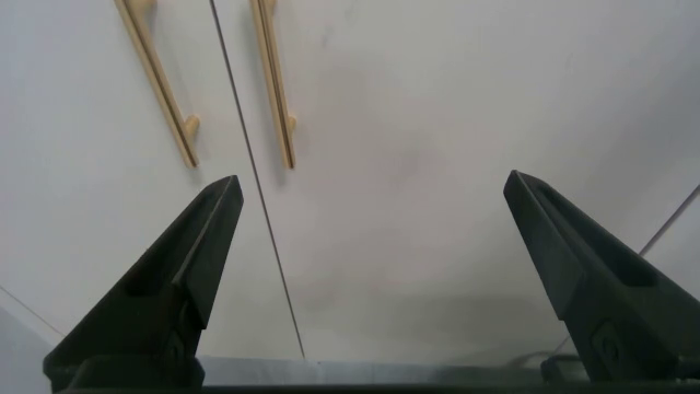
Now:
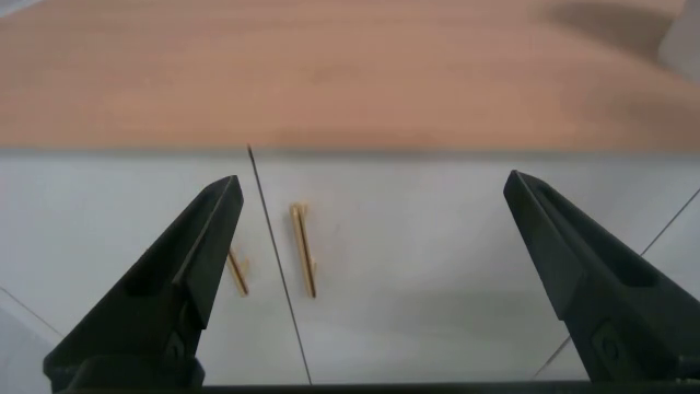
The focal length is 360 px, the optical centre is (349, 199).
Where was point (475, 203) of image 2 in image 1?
out of view
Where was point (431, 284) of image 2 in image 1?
[466, 166]
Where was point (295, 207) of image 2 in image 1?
out of view
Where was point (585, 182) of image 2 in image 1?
out of view
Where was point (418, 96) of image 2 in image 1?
out of view
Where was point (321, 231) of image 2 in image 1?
[300, 46]
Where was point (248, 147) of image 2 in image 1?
out of view
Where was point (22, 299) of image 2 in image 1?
out of view
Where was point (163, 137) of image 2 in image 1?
out of view
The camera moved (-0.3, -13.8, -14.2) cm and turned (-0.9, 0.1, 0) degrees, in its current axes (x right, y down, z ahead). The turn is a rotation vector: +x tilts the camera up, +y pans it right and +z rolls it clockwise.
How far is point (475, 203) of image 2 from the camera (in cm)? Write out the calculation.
Same point in image 1: out of view, so can't triangulate
Estimated depth ≈ 34.0 cm
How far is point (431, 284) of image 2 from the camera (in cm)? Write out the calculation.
Same point in image 1: (466, 166)
Lens distortion: small
With the camera's turn undone = (466, 166) rotated by (0.9, -0.1, 0) degrees = (465, 160)
Shift in y = 160 - 284 = -124 px
Pixels from centre = 160 - 199 = -39 px
Depth = (focal length × move down - pixels from centre × move ahead) / shift = (360 × (-13.8) - (-39) × (-14.2)) / (-124) = (-4968 - 553.8) / (-124) = -5521.8 / (-124) = 44.5 cm
